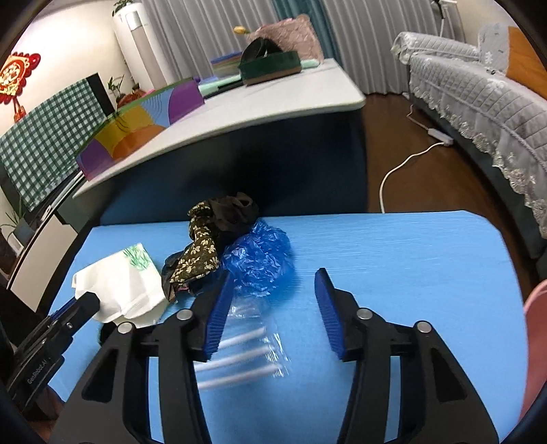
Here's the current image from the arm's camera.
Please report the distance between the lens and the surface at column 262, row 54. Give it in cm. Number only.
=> 42.0
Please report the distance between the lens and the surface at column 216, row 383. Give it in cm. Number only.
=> 11.0
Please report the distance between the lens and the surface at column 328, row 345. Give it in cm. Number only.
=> 11.4
